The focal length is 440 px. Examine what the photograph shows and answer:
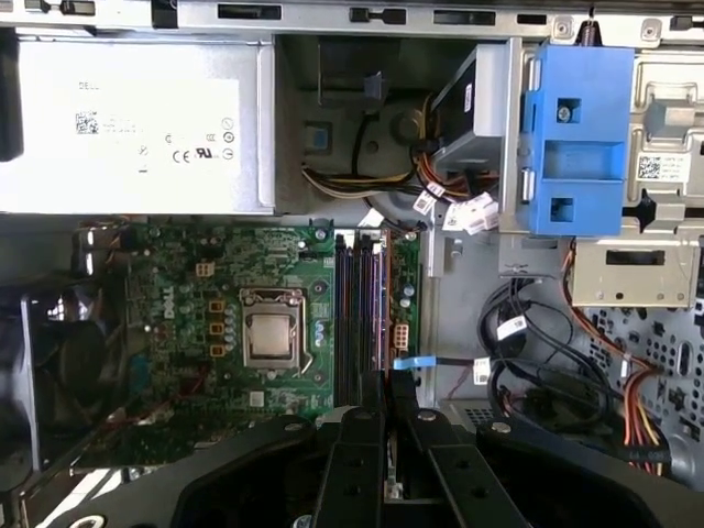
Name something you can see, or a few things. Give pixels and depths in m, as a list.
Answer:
- processor socket [272,336]: 0.352 m
- blue drive bracket [574,139]: 0.190 m

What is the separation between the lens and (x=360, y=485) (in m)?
0.082

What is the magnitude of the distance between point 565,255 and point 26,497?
1.237 ft

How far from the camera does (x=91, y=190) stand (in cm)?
20.2

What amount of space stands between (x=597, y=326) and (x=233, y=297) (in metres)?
0.302

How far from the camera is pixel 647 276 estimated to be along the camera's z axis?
20.8 centimetres

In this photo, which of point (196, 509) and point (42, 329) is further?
point (42, 329)

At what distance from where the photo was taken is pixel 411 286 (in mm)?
348

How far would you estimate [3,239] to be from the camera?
22.5cm

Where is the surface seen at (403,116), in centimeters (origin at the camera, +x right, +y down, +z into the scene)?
(4.0, -12.2, 34.7)

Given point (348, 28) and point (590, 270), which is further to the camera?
point (590, 270)

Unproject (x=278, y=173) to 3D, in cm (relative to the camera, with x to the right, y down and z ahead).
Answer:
(-3.6, -4.7, 21.3)

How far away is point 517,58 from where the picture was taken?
19.1 cm

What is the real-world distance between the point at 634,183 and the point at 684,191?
25mm

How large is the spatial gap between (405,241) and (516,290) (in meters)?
0.097

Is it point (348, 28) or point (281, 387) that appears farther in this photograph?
point (281, 387)

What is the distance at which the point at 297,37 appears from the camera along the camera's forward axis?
7.75 inches

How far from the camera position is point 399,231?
13.63 inches
